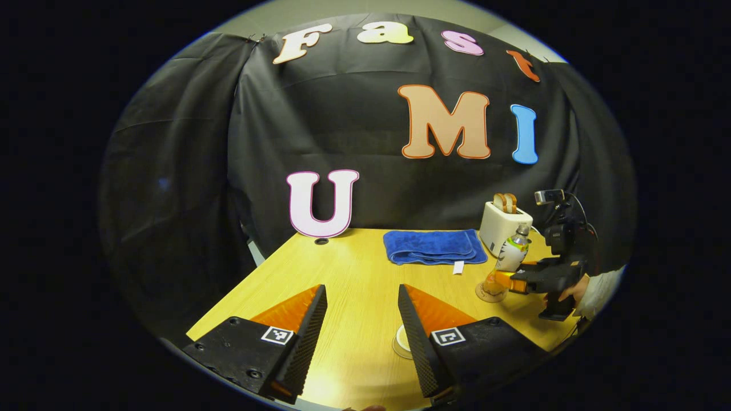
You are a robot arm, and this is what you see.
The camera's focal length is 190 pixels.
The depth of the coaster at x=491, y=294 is 311 millimeters.
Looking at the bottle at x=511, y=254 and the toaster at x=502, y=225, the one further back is the toaster.
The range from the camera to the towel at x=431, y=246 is 543 millimeters.
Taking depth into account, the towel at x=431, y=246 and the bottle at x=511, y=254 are 297 millimeters apart.
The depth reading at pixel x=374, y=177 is 647 millimeters.
